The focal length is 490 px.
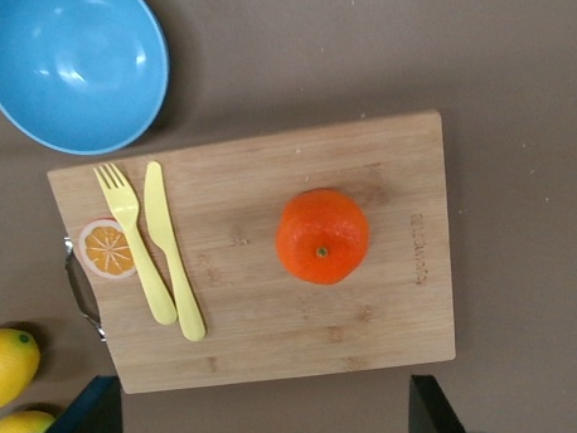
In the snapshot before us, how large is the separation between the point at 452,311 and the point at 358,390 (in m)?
0.13

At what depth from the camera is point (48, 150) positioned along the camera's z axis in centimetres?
42.2

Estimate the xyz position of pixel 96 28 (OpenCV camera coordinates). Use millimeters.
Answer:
(-146, -144, 369)

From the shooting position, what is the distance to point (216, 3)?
0.37 m

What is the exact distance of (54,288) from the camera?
47.3 cm

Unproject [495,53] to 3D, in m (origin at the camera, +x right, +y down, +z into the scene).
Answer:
(0.162, -0.128, 0.373)

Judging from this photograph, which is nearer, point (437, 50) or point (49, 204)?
point (437, 50)

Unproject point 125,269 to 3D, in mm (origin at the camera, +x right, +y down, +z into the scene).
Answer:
(-146, 48, 442)

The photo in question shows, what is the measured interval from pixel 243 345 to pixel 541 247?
288 millimetres

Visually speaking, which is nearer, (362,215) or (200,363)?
(362,215)

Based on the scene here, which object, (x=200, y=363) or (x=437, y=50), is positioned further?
(x=200, y=363)

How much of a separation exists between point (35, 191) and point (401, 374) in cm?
38.6

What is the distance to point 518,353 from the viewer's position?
1.548 feet

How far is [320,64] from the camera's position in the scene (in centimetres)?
38.4

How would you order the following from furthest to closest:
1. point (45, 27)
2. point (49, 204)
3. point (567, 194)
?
point (49, 204) > point (567, 194) > point (45, 27)

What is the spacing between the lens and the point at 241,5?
37.1cm

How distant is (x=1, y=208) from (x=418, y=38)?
0.39 m

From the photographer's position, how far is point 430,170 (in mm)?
397

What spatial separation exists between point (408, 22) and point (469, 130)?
0.330 feet

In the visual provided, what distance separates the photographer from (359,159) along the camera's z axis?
1.301 ft

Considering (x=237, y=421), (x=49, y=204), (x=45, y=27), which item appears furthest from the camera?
(x=237, y=421)

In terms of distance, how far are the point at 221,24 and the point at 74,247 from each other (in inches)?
9.24

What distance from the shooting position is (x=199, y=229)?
0.43 meters
